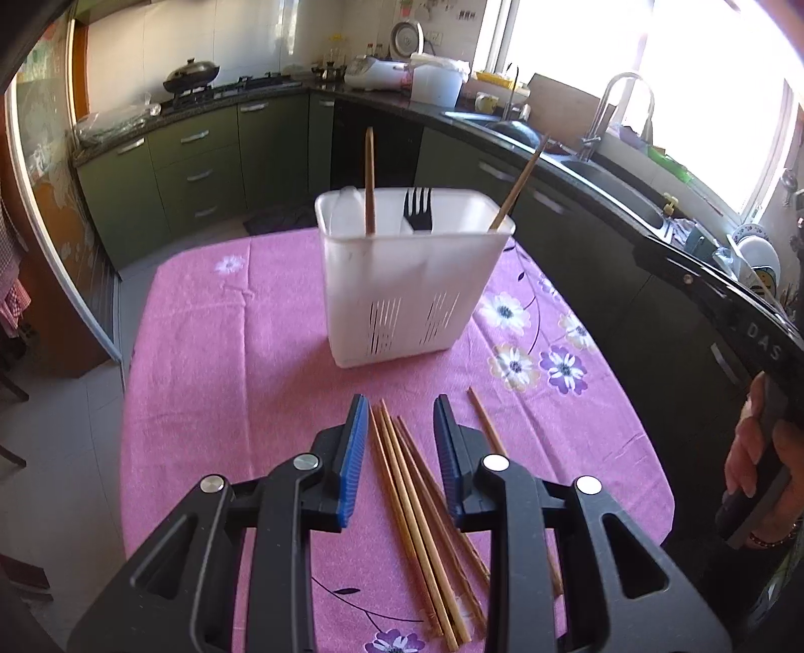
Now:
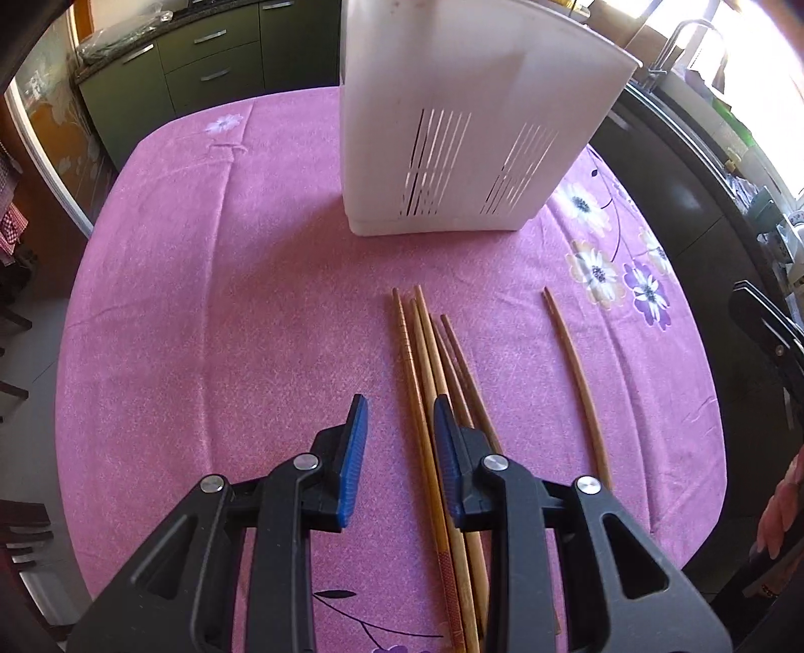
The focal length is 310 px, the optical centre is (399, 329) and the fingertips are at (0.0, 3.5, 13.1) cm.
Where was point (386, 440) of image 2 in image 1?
[369, 491]
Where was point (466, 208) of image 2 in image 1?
[408, 344]
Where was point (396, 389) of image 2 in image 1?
[373, 463]
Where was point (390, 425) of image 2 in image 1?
[371, 484]
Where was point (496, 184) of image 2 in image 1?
[426, 328]
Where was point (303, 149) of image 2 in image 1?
[296, 297]
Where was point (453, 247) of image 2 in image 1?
[404, 369]
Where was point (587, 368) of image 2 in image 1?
[504, 437]
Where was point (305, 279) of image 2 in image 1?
[311, 398]
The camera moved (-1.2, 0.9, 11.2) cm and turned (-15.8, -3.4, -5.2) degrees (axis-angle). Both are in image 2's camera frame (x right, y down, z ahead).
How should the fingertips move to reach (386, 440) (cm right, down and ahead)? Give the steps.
Same point in image 1: (369, 491)
Lens distortion: too large to triangulate
Depth by eye ≈ 14.7 cm
Right of the camera ≈ -0.6 cm
Down from the camera ≈ 5.5 cm
Offset = (right, down, depth) - fingertips = (-0.6, 5.5, 14.7) - (0.0, 3.5, 13.1) = (-0.6, 2.0, 1.6) cm
If I closed now, would that point be between the fingertips? no
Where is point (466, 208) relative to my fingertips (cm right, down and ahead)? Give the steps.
Same point in image 1: (408, 344)
Lens distortion: too large to triangulate
Depth by eye ≈ 17.9 cm
Right of the camera ≈ 4.2 cm
Down from the camera ≈ -7.5 cm
Offset = (right, down, depth) - fingertips = (4.2, -7.5, 17.9) - (0.0, 3.5, 13.1) = (4.2, -11.0, 4.8) cm
If I closed now, would that point be between the fingertips? no
